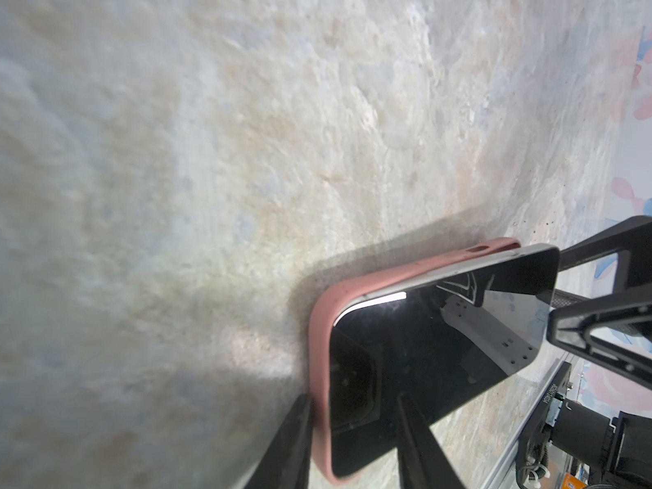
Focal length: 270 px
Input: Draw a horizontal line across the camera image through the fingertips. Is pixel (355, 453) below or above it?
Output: below
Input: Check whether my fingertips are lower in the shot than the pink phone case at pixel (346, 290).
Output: yes
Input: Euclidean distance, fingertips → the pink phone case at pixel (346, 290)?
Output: 39 millimeters
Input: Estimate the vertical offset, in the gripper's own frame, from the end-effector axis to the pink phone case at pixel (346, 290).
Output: 37 millimeters up
